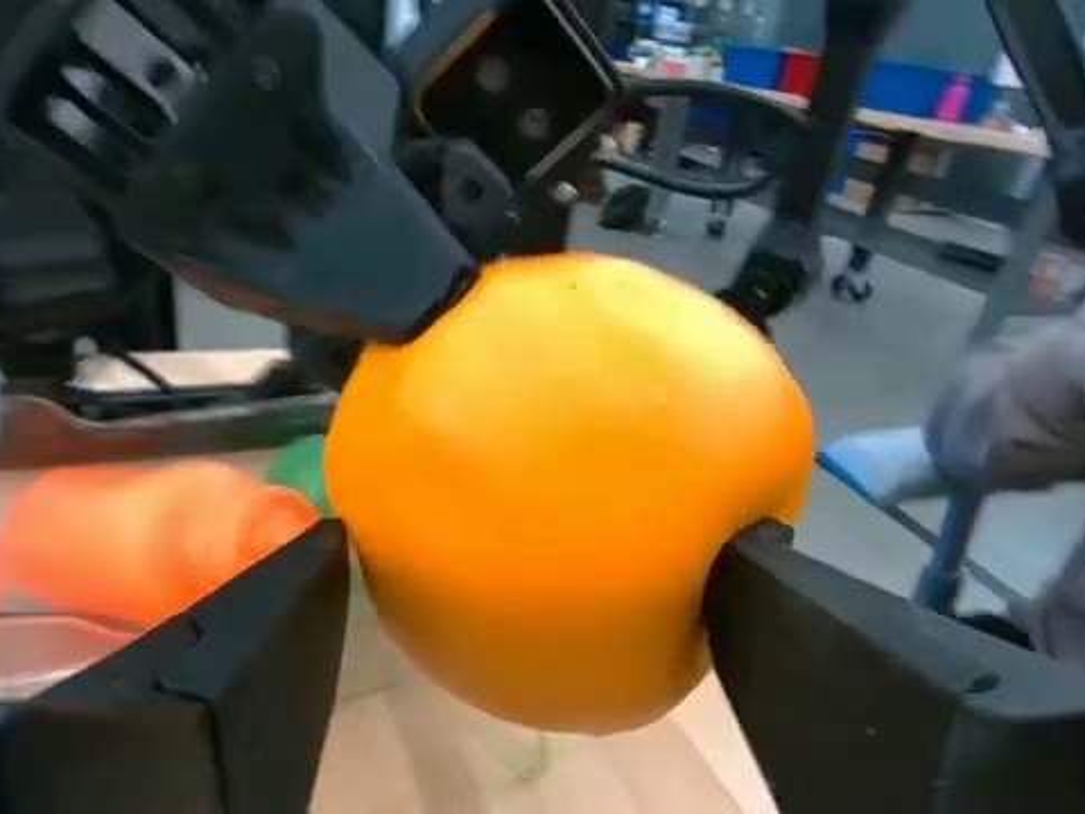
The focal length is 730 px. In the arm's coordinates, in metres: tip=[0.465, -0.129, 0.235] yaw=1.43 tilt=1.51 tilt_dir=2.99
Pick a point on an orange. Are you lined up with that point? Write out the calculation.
Orange: at (568, 489)
Going straight down, the gripper lands at: (523, 541)
Offset right in the image ≈ 0.003 m
Offset up in the image ≈ -0.012 m (measured parallel to the ground, though from here the point appears above the landing spot)
Image right, in the arm's axes = (cos(yaw), sin(yaw)) = (cos(1.43), sin(1.43)) = (0.140, 0.990)
Image up, in the arm's axes = (-sin(yaw), cos(yaw)) = (-0.990, 0.140)
Move = offset right × image right + offset up × image up = 0.003 × (0.140, 0.990) + (-0.012) × (-0.990, 0.140) = (0.012, 0.001) m
Target = tip + move = (0.465, -0.129) + (0.012, 0.001) = (0.477, -0.128) m
Length of the move = √(0.012² + 0.001²) = 0.012 m
Lined up (within 0.02 m)? 0.012 < 0.02, so yes
